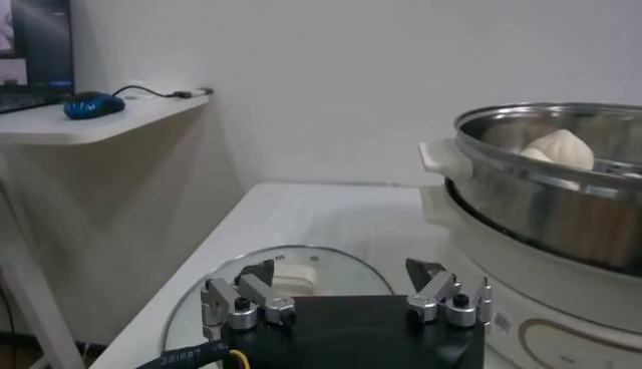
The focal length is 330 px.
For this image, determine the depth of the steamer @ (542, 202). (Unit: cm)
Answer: roughly 25.4 cm
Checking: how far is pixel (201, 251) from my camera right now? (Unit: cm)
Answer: roughly 54.2 cm
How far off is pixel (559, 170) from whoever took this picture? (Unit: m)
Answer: roughly 0.240 m
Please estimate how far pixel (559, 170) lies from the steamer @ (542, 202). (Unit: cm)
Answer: roughly 2.8 cm
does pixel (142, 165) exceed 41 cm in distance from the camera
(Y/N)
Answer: Y
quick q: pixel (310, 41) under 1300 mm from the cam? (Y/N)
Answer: Y
